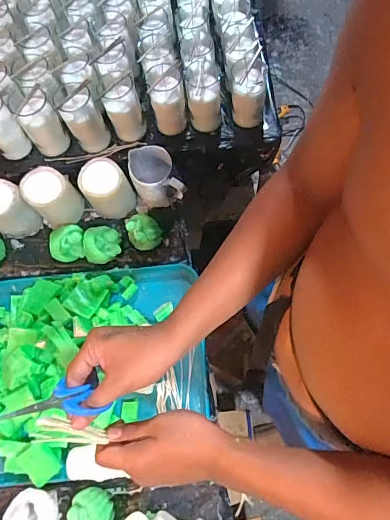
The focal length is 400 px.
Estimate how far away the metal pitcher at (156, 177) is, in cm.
79.0
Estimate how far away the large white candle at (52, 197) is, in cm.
77.3
